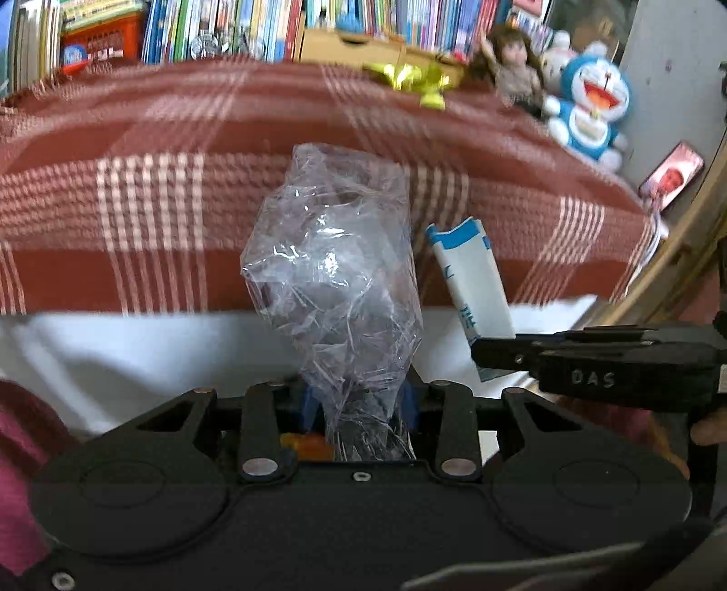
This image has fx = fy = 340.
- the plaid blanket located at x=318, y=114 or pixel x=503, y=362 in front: Pixel x=503, y=362.
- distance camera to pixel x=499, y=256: 318 millimeters.
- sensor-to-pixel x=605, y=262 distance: 370 millimeters.
